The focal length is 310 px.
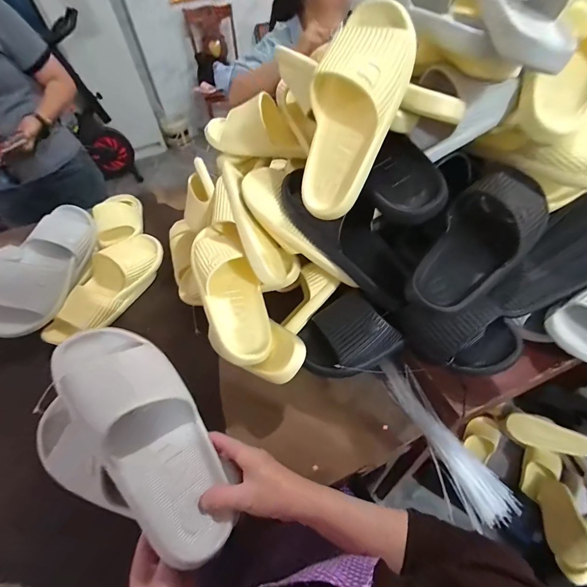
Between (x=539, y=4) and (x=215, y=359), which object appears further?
(x=215, y=359)

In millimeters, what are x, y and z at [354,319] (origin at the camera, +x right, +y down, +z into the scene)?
(94, 40, 472)

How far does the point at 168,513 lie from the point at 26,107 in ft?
4.526

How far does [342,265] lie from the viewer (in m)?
0.454

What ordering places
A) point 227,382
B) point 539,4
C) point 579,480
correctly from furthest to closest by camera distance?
point 579,480 → point 227,382 → point 539,4

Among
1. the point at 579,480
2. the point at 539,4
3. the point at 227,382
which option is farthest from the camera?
the point at 579,480

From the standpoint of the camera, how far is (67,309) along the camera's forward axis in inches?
25.96

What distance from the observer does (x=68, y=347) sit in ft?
1.222

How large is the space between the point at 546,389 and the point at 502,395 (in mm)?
1247

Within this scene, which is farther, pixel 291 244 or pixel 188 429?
pixel 291 244

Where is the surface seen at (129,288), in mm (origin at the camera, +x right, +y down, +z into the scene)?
(-356, -9, 677)

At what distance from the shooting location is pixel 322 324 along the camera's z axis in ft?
1.632

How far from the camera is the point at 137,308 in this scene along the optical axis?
688 millimetres

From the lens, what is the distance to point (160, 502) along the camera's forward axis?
13.03 inches

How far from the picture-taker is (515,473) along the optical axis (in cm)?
106.3

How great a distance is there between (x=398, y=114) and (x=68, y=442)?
0.572m

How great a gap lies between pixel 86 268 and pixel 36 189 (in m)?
0.700

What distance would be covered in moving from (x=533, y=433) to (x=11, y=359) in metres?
1.565

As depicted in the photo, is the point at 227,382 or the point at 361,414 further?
the point at 227,382

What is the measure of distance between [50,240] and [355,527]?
2.511 feet

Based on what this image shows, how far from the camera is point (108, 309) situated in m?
0.658

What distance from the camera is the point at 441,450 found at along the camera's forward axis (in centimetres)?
44.3

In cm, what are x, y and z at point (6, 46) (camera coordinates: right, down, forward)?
(-85.5, -73.6, 94.9)
